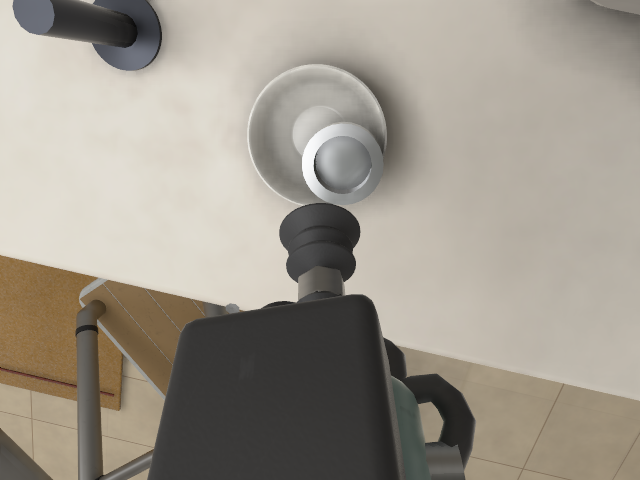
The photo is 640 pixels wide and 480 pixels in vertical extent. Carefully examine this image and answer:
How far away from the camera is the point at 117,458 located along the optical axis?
1716mm

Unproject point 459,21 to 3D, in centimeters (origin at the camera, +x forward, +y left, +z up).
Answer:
(31.2, -9.9, 15.4)

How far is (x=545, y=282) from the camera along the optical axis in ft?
1.213

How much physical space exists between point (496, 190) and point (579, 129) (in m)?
0.072

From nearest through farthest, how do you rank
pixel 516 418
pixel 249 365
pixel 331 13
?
pixel 249 365
pixel 331 13
pixel 516 418

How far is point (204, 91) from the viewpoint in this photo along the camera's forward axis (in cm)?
34.4

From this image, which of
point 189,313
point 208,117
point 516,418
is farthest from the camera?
point 516,418

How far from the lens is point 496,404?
1.469 m

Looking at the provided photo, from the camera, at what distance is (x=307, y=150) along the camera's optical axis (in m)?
0.301

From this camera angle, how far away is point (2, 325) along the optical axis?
153.4cm

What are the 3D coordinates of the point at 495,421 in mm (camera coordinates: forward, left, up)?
(1492, -594, -614)

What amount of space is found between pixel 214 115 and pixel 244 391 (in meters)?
0.322

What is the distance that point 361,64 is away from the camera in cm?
32.7

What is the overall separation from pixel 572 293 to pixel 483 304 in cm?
7.2

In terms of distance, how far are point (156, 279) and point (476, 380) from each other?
130.6 centimetres

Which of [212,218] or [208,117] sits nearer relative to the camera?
[208,117]

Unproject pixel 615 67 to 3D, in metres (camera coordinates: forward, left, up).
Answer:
(0.312, -0.209, 0.122)

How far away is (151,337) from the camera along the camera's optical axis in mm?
1327

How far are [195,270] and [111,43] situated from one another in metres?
0.190

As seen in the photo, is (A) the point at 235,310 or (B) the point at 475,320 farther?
(B) the point at 475,320

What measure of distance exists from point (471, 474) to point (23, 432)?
1706 millimetres

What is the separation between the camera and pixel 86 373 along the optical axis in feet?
3.706

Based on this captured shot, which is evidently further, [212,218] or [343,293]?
[212,218]
